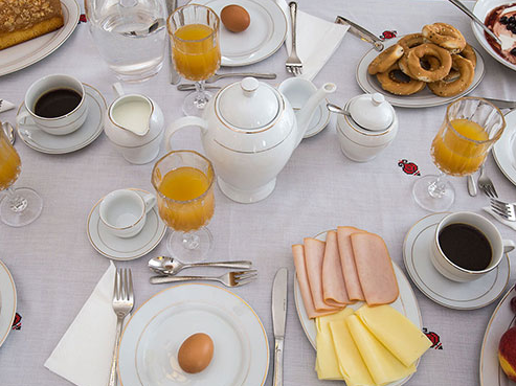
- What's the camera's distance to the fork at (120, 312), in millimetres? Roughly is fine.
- 975 mm.
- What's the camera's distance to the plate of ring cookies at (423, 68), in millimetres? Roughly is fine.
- 1167 mm.
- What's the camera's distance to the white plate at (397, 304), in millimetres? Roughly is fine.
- 969 mm.
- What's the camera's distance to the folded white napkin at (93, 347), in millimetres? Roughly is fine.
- 954 mm.
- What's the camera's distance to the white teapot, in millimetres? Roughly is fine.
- 950 mm.
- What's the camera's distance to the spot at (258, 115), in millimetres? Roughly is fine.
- 948 mm.
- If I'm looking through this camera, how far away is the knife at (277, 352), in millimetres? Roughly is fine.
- 943 mm.
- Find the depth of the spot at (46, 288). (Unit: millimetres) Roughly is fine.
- 1002 mm.
